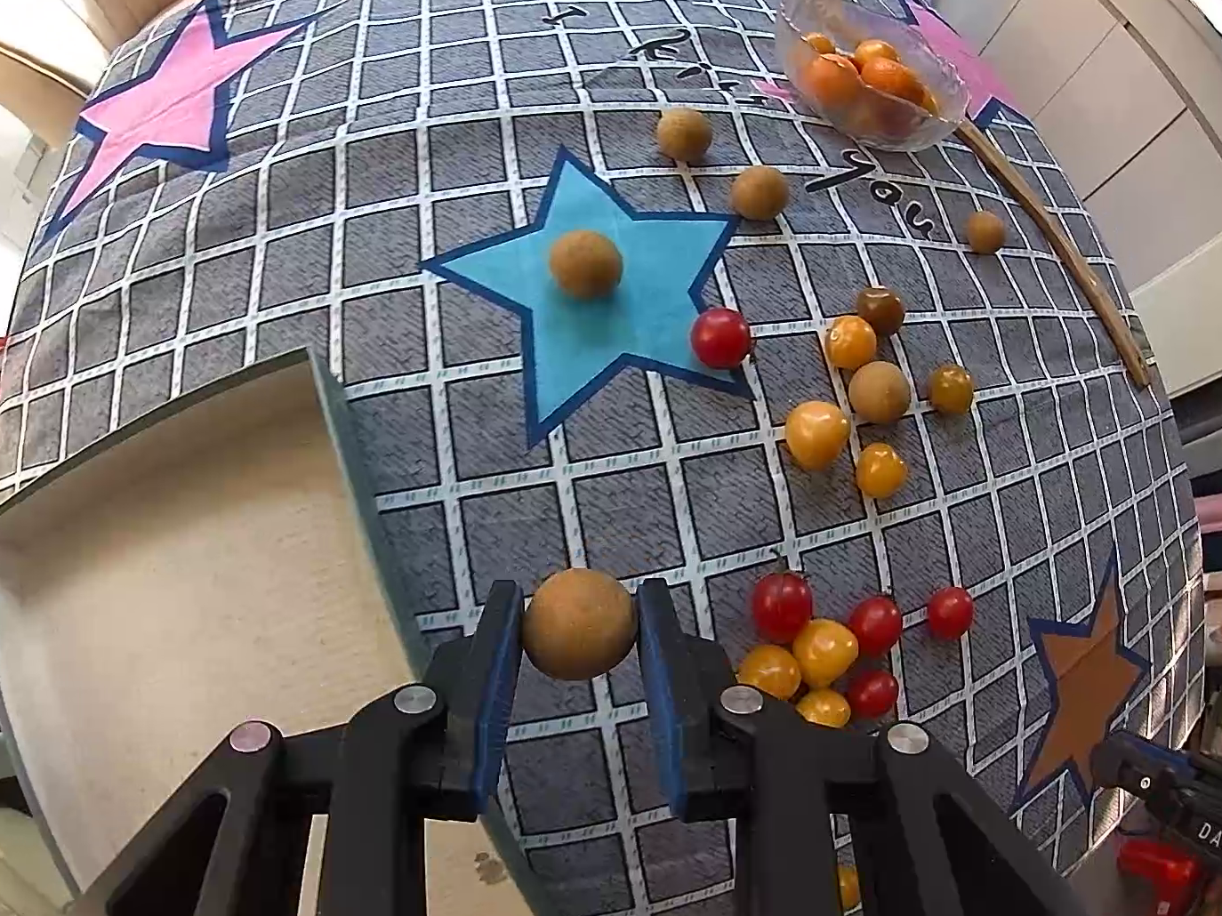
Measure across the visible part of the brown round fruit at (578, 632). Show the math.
Physical size ≈ 2.4 cm
Opposite edges: (578, 567), (578, 681)
Size in the image = 681 − 567 = 114 px
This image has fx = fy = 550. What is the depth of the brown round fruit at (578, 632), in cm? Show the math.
Depth = focal length × physical size ÷ size in the image = 550 × 2.4 ÷ 114 = 11.6 cm
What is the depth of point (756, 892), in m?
0.044
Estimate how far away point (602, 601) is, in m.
0.110
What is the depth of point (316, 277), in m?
0.204
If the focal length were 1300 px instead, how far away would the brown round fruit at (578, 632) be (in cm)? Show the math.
Depth = focal length × physical size ÷ size in the image = 1300 × 2.4 ÷ 114 = 27.4 cm
